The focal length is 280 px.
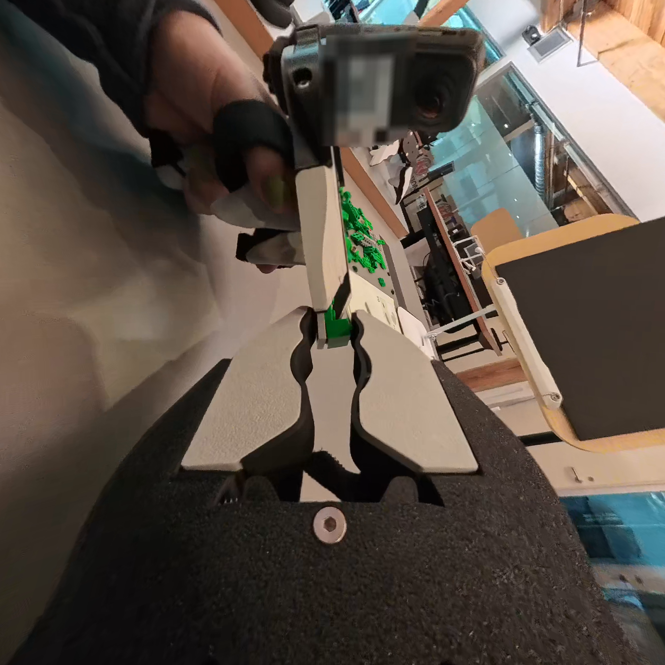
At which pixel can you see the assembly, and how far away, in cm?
(336,329), 11.8 cm

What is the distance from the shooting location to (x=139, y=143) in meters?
0.175

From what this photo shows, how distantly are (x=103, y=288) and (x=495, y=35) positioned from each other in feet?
23.356

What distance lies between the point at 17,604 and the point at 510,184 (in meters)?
5.290

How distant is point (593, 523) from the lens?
2.779 m

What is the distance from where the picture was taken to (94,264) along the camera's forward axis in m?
0.129

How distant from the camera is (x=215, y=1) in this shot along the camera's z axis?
0.340m

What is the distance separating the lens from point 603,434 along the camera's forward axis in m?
0.362

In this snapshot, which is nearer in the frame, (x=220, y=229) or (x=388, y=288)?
(x=220, y=229)

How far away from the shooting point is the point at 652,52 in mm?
3231

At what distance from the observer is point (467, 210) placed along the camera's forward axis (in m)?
4.404

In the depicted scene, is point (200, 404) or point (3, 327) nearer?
point (200, 404)

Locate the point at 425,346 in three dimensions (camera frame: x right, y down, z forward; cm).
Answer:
(18.7, 2.7, 55.8)

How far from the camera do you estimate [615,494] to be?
2.728m

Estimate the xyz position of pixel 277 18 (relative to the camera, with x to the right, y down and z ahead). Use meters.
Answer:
(-0.079, -0.450, 0.399)

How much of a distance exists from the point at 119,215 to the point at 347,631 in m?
0.189

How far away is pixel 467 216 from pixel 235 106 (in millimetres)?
5088
